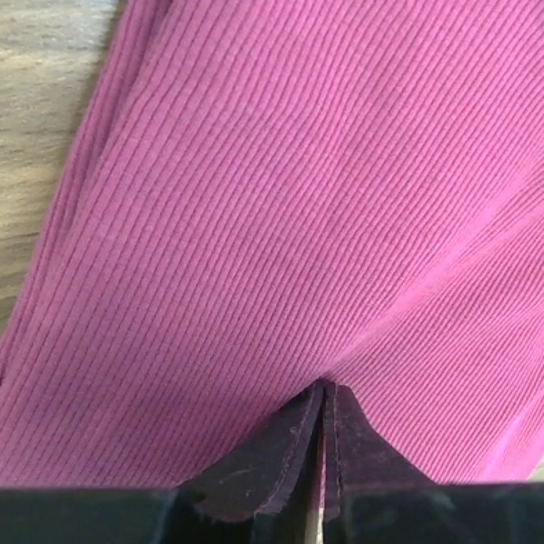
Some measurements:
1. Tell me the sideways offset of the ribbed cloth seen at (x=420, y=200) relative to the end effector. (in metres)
right by 0.022 metres
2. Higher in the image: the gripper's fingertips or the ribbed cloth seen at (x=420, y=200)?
the ribbed cloth seen at (x=420, y=200)
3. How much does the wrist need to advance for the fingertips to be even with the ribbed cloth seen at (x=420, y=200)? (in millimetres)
15 millimetres
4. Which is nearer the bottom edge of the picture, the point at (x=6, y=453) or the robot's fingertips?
the point at (x=6, y=453)
